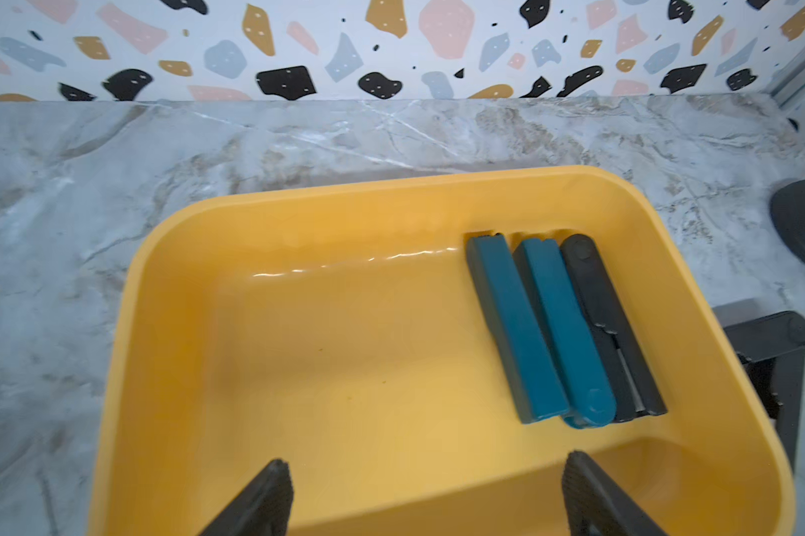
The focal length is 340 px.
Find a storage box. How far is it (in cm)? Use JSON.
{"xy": [362, 196], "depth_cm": 22.4}
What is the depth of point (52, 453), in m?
0.21
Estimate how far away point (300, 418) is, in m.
0.23
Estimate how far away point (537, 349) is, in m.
0.23
